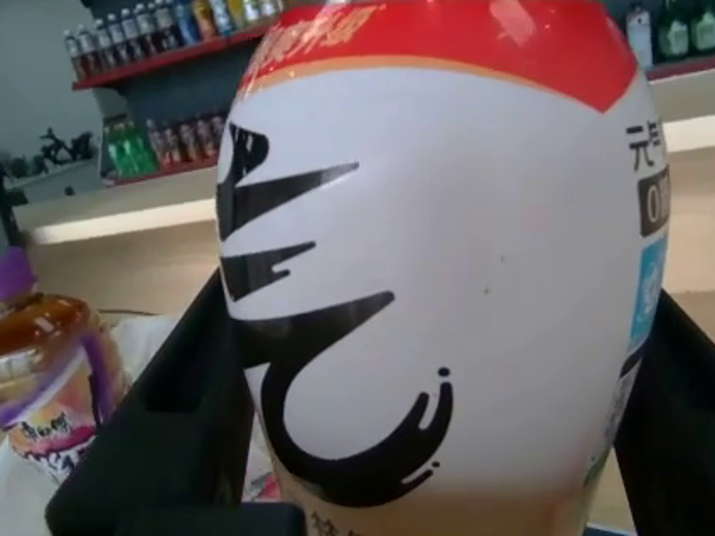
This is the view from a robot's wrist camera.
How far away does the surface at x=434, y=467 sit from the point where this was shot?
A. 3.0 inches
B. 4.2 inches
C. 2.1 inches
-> A
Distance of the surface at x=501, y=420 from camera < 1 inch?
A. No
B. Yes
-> A
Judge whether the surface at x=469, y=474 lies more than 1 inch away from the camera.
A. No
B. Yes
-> B
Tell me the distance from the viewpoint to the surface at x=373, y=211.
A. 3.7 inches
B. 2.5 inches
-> B
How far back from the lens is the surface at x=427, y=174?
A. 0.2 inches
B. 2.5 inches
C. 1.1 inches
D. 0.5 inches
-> B
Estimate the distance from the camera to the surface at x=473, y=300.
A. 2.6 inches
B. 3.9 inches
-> A
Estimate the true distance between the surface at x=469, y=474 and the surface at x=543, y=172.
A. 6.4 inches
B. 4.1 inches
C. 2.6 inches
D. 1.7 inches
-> D
